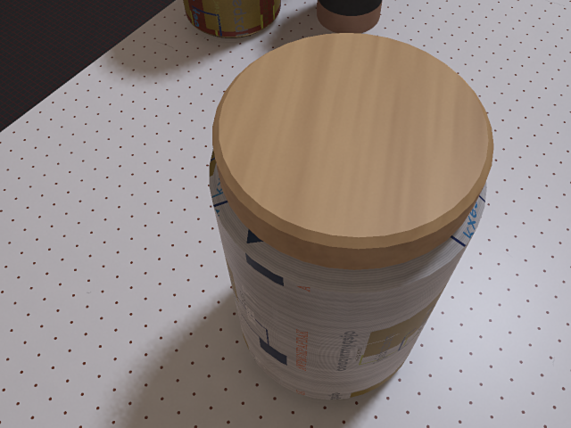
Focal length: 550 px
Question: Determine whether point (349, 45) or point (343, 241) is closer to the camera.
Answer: point (343, 241)

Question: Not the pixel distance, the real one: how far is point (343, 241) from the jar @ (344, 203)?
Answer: about 10 millimetres

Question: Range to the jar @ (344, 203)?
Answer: about 135 millimetres

